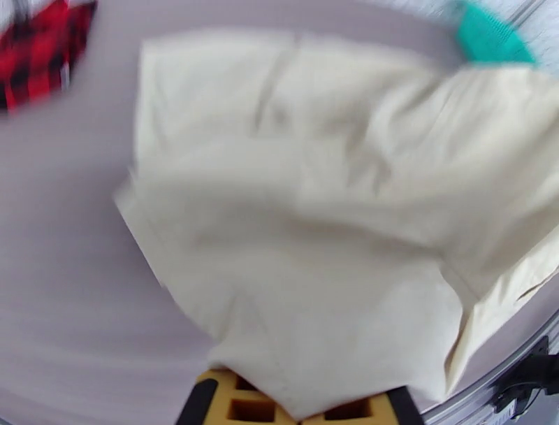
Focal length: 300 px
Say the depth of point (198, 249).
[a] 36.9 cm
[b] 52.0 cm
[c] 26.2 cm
[c] 26.2 cm

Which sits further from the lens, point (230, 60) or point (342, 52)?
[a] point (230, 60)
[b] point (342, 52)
[b] point (342, 52)

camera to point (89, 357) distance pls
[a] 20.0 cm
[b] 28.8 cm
[a] 20.0 cm

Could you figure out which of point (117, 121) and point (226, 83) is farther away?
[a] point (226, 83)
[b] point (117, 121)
[a] point (226, 83)

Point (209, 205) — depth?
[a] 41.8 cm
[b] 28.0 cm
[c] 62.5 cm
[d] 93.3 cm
[b] 28.0 cm

